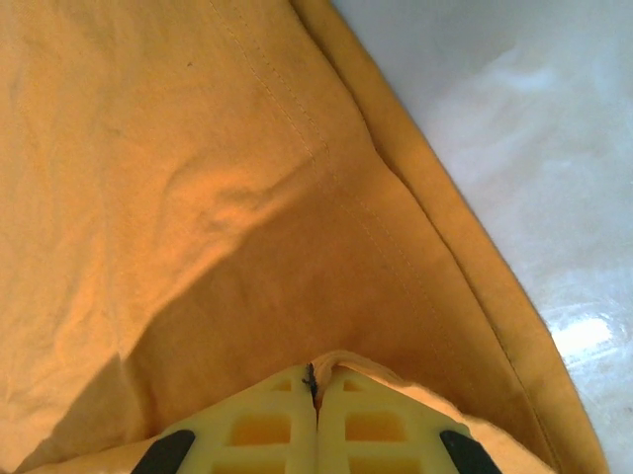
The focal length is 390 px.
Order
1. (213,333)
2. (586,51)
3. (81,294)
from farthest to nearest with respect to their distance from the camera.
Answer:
(81,294) > (213,333) > (586,51)

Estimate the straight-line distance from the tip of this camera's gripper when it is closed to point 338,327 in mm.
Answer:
66

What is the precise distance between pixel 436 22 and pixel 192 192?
0.106 meters

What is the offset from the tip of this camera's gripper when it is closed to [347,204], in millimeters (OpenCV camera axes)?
(10, -48, 45)

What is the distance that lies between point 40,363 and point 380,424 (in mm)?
263

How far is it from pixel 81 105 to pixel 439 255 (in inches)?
6.09

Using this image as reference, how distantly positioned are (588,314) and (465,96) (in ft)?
0.263

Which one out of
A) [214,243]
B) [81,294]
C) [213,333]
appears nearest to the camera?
[214,243]

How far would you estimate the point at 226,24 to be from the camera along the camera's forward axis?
127 mm

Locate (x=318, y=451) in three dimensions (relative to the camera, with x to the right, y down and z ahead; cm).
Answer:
(0.0, 3.2, 5.9)

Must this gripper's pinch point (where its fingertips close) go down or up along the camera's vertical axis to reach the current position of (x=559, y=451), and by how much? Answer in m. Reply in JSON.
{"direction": "down", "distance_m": 0.043}

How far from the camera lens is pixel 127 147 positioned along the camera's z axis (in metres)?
0.160

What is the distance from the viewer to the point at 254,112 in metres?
0.136

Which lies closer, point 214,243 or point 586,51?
point 586,51

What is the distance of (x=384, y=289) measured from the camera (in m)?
0.146

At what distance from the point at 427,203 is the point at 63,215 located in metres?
0.171

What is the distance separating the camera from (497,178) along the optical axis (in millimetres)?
118

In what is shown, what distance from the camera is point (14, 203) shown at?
19.7cm

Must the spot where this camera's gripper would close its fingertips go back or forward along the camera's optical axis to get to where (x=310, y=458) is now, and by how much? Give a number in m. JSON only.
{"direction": "back", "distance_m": 0.036}

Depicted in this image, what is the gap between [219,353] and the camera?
0.616 feet

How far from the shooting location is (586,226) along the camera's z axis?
0.376 ft

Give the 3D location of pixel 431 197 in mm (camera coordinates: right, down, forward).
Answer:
(37, -14, 126)

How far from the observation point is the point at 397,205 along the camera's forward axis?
0.132 metres

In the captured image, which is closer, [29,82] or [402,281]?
[402,281]

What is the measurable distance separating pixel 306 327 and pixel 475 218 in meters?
0.081

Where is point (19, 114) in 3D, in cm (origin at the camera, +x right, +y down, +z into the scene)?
(-13.4, -5.7, 17.3)
